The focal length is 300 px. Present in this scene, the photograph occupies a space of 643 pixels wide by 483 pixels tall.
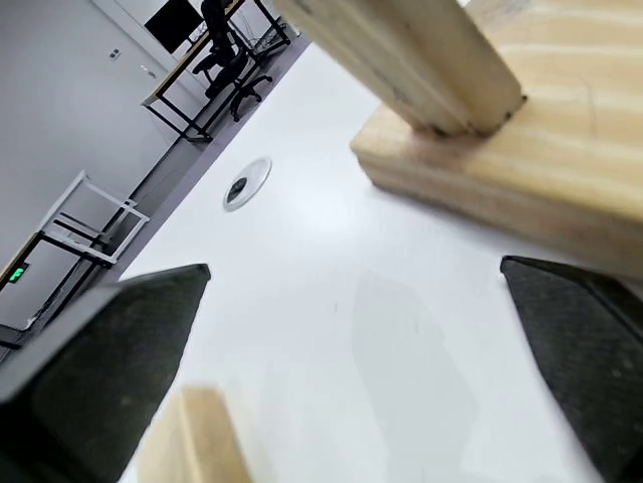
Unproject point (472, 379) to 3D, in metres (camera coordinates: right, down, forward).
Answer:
(0.042, 0.037, 0.091)

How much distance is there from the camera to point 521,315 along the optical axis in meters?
0.087

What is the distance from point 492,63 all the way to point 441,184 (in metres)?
0.040

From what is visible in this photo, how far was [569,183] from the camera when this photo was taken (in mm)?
75

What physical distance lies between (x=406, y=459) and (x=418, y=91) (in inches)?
4.29

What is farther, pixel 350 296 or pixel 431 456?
pixel 350 296

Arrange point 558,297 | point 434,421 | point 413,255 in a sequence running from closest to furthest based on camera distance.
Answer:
point 558,297 < point 434,421 < point 413,255

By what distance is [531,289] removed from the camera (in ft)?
0.238

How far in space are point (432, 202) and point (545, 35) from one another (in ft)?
0.222

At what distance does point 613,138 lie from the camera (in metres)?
0.073

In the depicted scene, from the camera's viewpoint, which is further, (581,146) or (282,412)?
(282,412)

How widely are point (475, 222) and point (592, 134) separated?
4.5cm

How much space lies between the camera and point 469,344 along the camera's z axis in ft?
0.316

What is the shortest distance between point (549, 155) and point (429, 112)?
0.037 metres

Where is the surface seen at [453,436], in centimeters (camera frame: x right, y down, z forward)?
(3.4, 5.1, 8.6)

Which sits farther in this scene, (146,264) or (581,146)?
(146,264)

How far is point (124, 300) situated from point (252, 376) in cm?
10.2

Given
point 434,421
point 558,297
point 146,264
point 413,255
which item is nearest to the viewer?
point 558,297

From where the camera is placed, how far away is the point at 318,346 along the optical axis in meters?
0.134

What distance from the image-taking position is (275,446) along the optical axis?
0.119m

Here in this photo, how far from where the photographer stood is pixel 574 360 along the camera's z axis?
6.3 cm

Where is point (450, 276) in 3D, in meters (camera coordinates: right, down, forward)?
(0.043, 0.007, 0.112)

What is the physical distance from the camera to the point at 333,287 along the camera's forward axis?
148 millimetres
